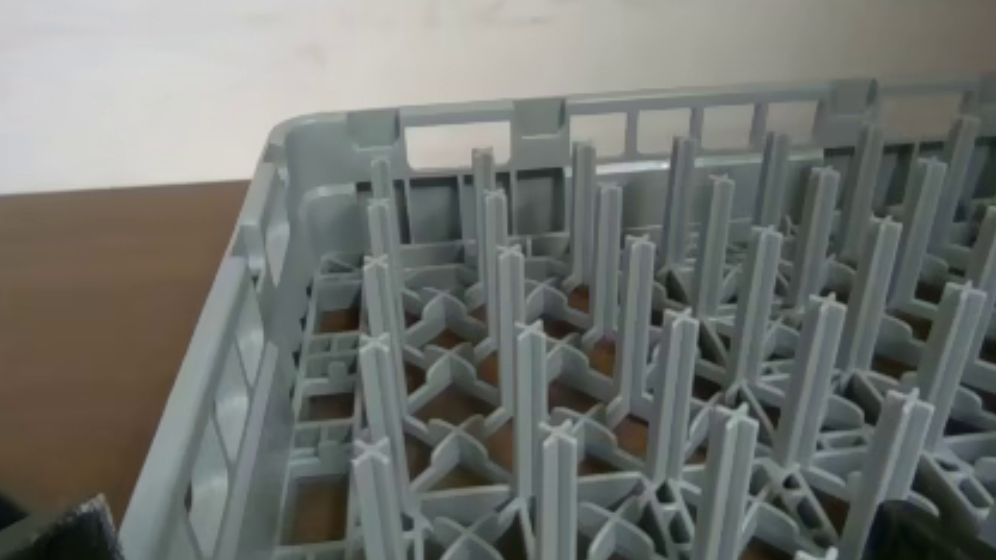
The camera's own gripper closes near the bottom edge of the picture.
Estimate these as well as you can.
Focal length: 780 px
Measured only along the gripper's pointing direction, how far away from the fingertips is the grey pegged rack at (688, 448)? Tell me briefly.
Approx. 18.9 cm.
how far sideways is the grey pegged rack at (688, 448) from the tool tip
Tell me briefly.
Approximately 8.3 cm to the right.
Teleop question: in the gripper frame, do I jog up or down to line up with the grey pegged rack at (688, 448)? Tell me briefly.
It's down.
